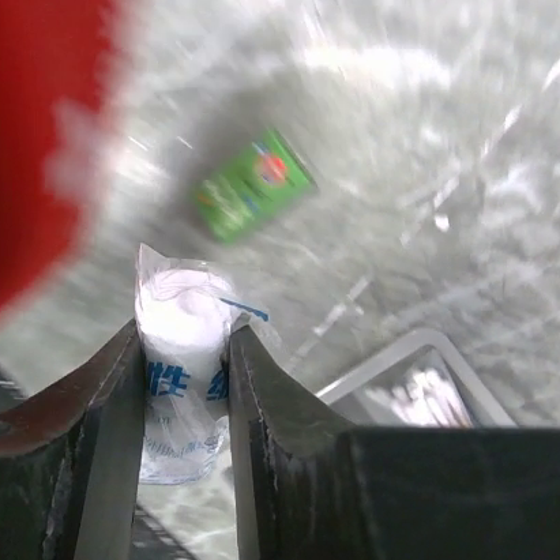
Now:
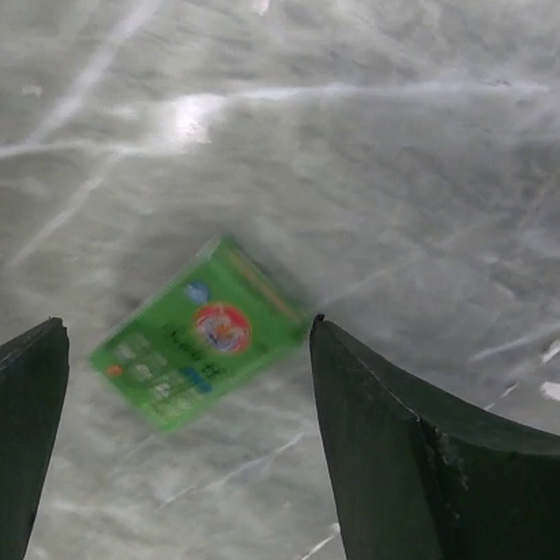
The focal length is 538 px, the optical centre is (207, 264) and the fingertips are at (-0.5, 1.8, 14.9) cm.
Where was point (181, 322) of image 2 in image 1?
[248, 164]
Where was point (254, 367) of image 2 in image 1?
[284, 194]
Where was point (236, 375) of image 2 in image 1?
[274, 201]
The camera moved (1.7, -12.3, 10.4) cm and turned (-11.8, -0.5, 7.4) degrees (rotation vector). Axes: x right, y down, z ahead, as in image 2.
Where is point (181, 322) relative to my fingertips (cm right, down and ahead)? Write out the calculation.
Match in image 1: (248, 164)
Lens distortion: small
Corrected for the turn = (248, 164) rotated by (11.8, 0.5, -7.4) degrees = (234, 38)
Shift in y = 38 - 322 = -284 px
Pixels from centre = 38 - 264 = -226 px
Depth = (focal length * move down - pixels from centre * move ahead) / shift = (538 * (-12.3) - (-226) * 10.4) / (-284) = (-6617.4 - (-2350.4)) / (-284) = -4267 / (-284) = 15.0 cm
Right of the camera = (x - centre x) * depth / focal length = (181 - 207) * 15.0 / 538 = -0.7 cm
Down from the camera = (y - centre y) * depth / focal length = (322 - 264) * 15.0 / 538 = 1.6 cm
From the fingertips = (right, down, depth) - fingertips = (-0.7, 1.6, 15.0) - (-0.5, 1.8, 14.9) = (-0.2, -0.2, 0.1) cm
Would closing now pinch that exact spot? yes
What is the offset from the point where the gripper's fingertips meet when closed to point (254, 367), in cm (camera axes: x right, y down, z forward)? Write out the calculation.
Match in image 1: (284, 194)
Lens distortion: small
Corrected for the turn = (284, 194) rotated by (11.8, 0.5, -7.4) degrees = (275, 66)
Shift in y = 66 - 367 = -301 px
Pixels from centre = 66 - 264 = -198 px
Depth = (focal length * move down - pixels from centre * move ahead) / shift = (538 * (-12.3) - (-198) * 10.4) / (-301) = (-6617.4 - (-2059.2)) / (-301) = -4558.2 / (-301) = 15.1 cm
Right of the camera = (x - centre x) * depth / focal length = (254 - 207) * 15.1 / 538 = 1.3 cm
Down from the camera = (y - centre y) * depth / focal length = (367 - 264) * 15.1 / 538 = 2.9 cm
From the fingertips = (right, down, depth) - fingertips = (1.3, 2.9, 15.1) - (-0.5, 1.8, 14.9) = (1.8, 1.1, 0.2) cm
Would closing now pinch that exact spot? yes
